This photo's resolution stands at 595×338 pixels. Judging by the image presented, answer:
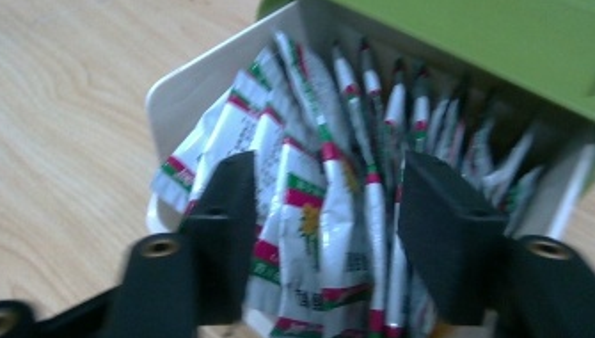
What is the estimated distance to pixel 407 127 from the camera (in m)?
0.169

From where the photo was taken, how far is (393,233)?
0.142m

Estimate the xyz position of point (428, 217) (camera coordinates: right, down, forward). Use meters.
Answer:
(0.029, 0.011, 0.085)

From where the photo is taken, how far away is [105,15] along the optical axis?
377mm

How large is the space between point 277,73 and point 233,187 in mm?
108

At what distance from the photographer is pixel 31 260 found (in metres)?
0.208

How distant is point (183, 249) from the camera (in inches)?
2.66

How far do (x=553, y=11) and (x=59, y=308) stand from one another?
281mm

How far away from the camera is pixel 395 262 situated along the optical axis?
0.448ft

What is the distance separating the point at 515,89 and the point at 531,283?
0.445 ft

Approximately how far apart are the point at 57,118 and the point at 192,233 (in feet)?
0.873

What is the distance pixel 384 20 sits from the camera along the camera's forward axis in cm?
15.2

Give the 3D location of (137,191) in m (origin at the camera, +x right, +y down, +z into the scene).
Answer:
(-0.102, 0.014, 0.244)

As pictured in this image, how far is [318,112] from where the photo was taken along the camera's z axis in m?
0.175

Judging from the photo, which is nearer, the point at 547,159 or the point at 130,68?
the point at 547,159

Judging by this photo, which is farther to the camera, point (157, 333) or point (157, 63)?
point (157, 63)

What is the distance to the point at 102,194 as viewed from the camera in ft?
0.788

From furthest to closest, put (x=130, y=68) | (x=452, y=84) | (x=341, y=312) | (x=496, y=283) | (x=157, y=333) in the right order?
1. (x=130, y=68)
2. (x=452, y=84)
3. (x=341, y=312)
4. (x=496, y=283)
5. (x=157, y=333)

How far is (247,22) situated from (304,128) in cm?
25.9

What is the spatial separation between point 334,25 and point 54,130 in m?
0.210

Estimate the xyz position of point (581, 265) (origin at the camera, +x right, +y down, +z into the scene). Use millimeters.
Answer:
(46, 16, 64)

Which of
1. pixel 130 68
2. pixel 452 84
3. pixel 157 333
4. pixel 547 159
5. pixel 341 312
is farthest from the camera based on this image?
pixel 130 68

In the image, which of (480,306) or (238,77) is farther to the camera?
(238,77)
